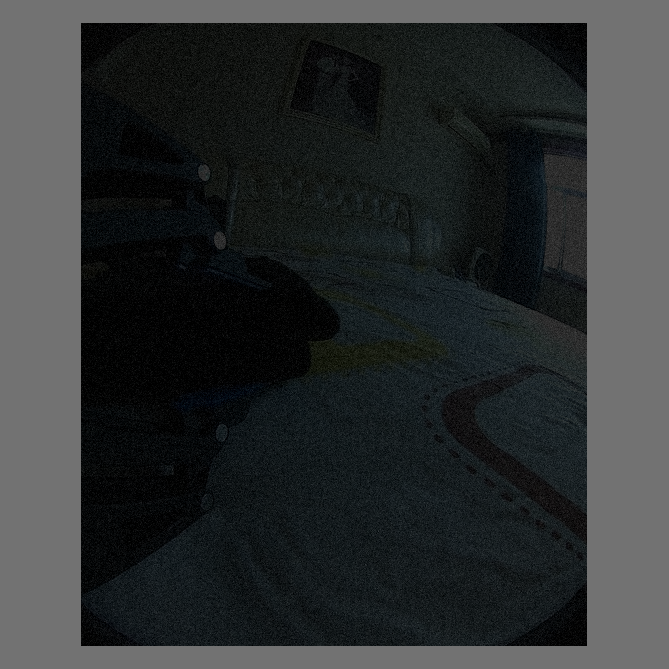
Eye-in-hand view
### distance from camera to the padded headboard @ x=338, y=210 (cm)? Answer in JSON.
{"value_cm": 120}

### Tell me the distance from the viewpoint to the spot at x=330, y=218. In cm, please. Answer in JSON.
{"value_cm": 119}

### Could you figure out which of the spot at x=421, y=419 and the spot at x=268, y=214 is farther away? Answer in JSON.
{"value": "spot at x=268, y=214"}

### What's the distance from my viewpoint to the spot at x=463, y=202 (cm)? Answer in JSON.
{"value_cm": 188}

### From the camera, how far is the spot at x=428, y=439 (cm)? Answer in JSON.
{"value_cm": 9}

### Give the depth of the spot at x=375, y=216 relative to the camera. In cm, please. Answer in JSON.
{"value_cm": 131}

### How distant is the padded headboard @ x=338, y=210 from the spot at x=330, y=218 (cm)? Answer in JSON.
{"value_cm": 8}

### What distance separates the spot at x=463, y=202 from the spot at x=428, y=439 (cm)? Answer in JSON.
{"value_cm": 269}

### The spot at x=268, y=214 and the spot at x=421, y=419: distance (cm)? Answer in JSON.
{"value_cm": 118}

